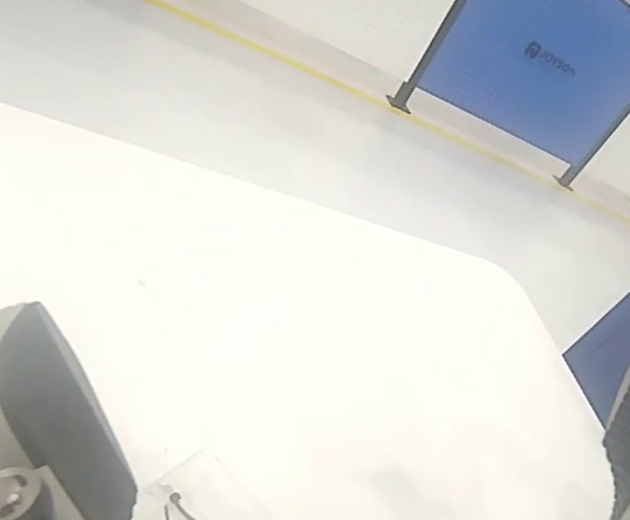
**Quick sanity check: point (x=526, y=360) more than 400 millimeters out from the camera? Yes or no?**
Yes

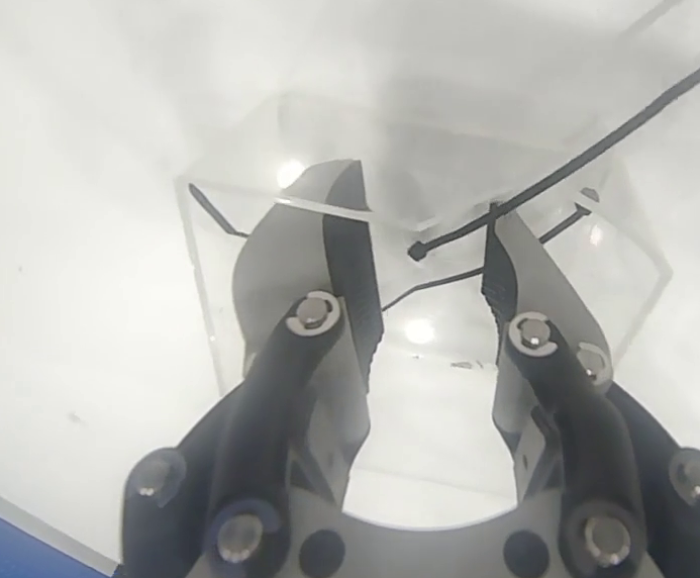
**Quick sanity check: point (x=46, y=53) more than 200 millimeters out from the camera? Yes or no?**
No

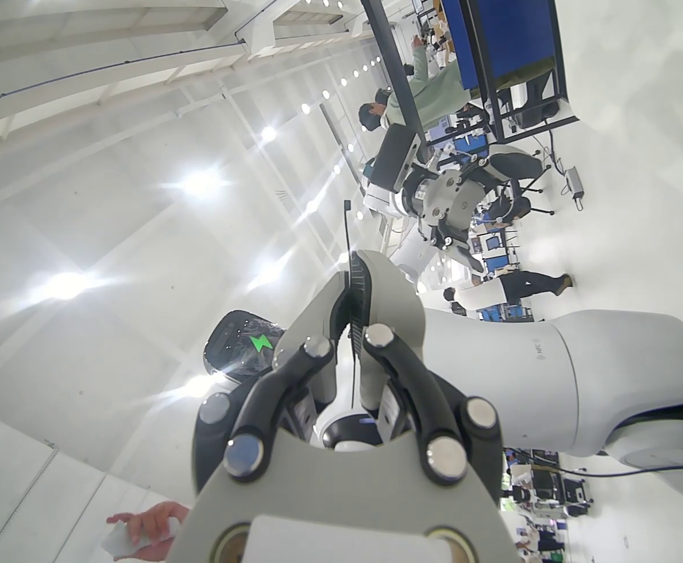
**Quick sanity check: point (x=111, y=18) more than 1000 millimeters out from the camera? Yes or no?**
Yes

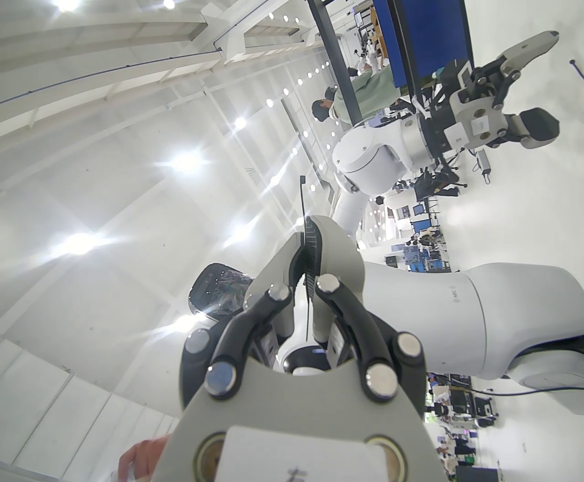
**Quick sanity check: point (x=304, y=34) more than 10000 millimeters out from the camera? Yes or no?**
No

